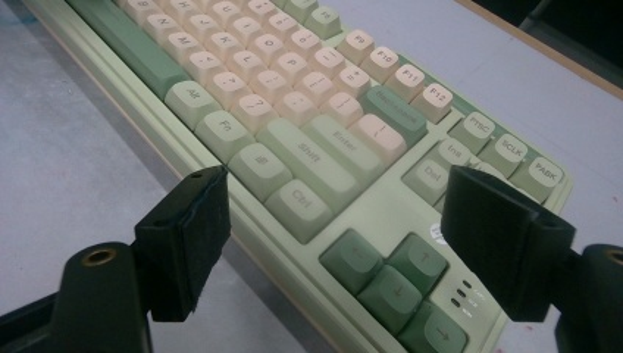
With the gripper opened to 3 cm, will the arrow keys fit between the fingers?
Yes
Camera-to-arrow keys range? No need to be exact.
11 cm
